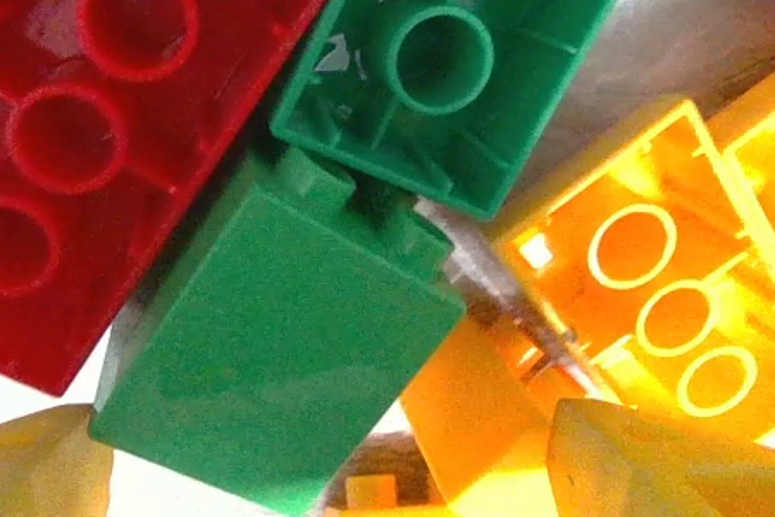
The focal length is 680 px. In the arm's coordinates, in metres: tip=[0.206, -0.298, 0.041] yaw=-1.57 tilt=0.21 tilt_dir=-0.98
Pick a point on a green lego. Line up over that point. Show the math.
Green lego: pixel (278, 366)
Where the gripper would land: (327, 439)
Offset right in the image ≈ -0.007 m
Offset up in the image ≈ 0.016 m
Image right, in the arm's axes = (cos(yaw), sin(yaw)) = (cos(-1.57), sin(-1.57)) = (0.001, -1.000)
Image up, in the arm's axes = (-sin(yaw), cos(yaw)) = (1.000, 0.001)
Move = offset right × image right + offset up × image up = -0.007 × (0.001, -1.000) + 0.016 × (1.000, 0.001) = (0.016, 0.007) m
Goal = tip + move = (0.206, -0.298) + (0.016, 0.007) = (0.222, -0.291) m
Distance to move = √(0.016² + 0.007²) = 0.017 m
Lined up before the move (within 0.02 m)? 0.017 < 0.02, so yes
